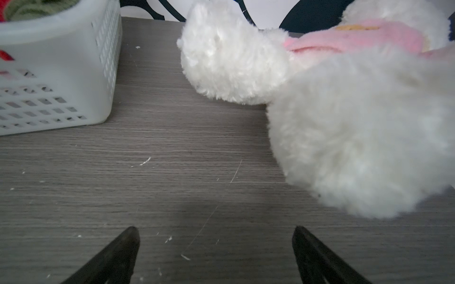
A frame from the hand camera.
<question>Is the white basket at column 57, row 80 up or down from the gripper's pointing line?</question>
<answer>Up.</answer>
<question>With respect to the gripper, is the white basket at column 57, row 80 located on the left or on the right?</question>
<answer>left</answer>
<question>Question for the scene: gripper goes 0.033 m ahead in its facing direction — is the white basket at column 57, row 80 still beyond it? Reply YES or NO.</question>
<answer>YES.</answer>
